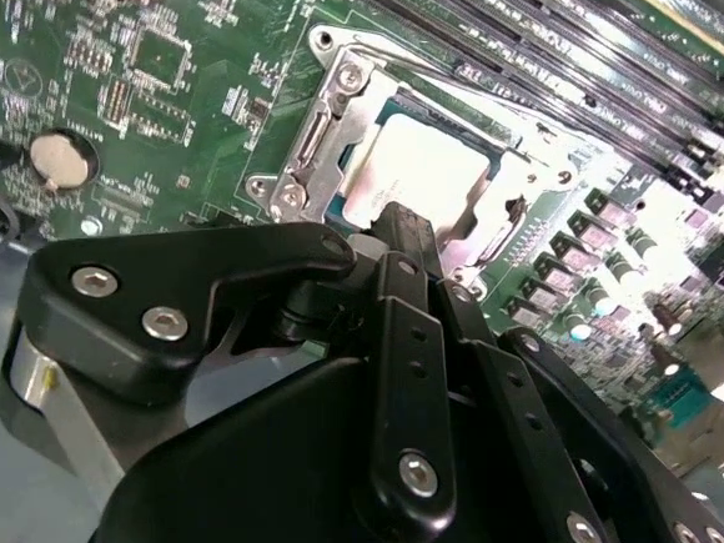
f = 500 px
Pixel 322,422 sits 76 mm from the camera.
The distance between the camera and pixel 660,352 comes out to 209 mm.
Pixel 502,147 is at a depth of 167 mm.
